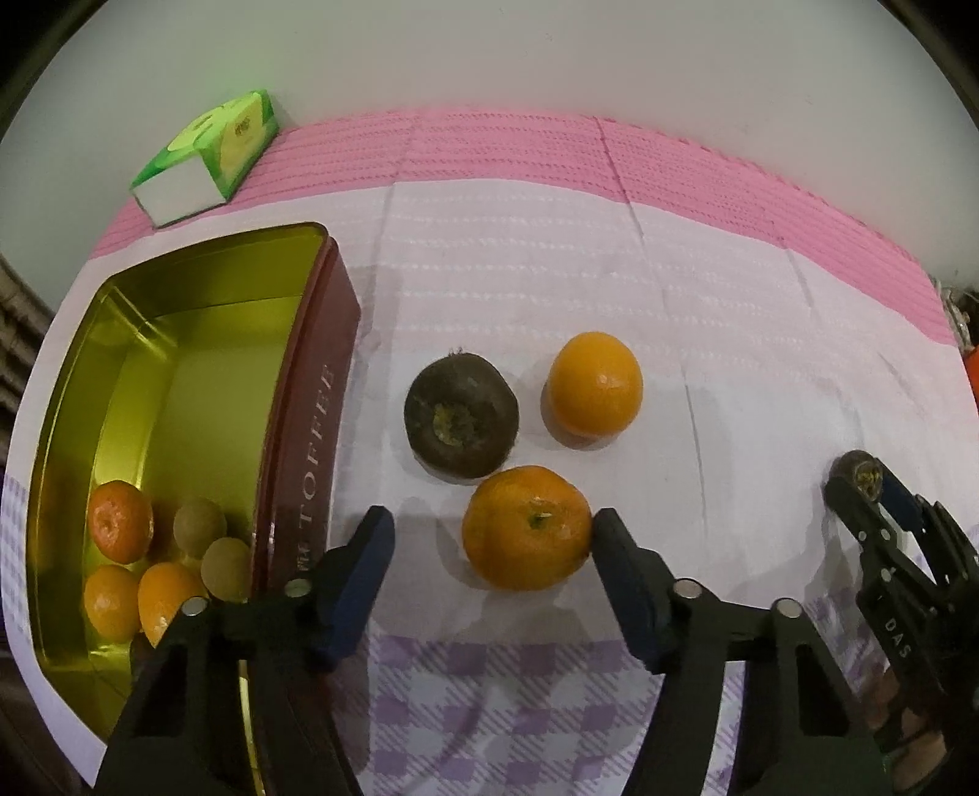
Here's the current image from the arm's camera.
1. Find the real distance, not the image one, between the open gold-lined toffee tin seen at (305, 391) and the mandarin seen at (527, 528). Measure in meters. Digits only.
0.082
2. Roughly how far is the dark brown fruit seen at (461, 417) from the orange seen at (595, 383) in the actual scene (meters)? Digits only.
0.045
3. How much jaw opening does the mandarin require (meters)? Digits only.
0.039
